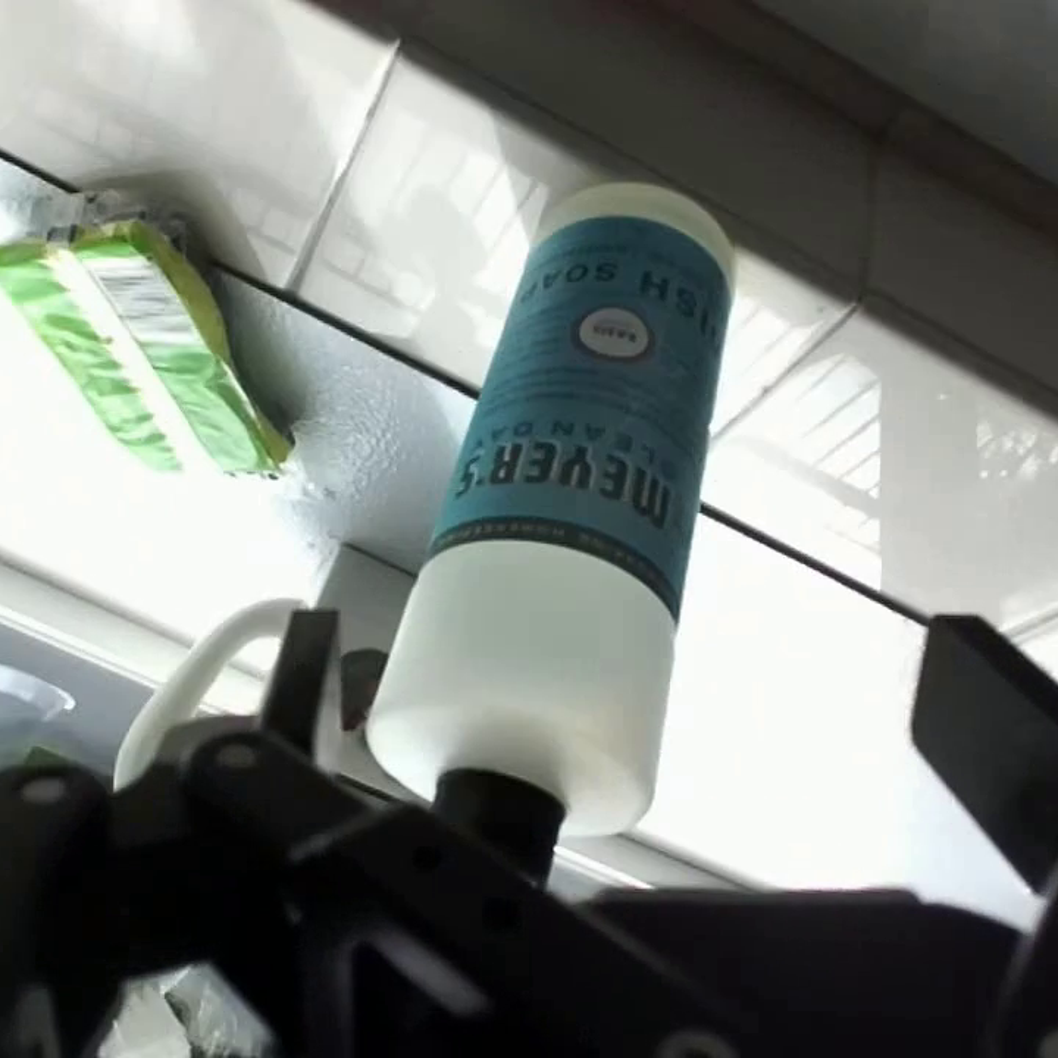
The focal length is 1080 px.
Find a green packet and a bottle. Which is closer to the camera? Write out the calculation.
Green packet: pixel (108, 291), depth: about 37.0 cm
Bottle: pixel (525, 681), depth: about 20.0 cm
Comparison: 20.0 < 37.0
Answer: bottle
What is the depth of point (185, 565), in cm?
56.6
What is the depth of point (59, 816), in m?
0.10
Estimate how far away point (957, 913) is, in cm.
9.5
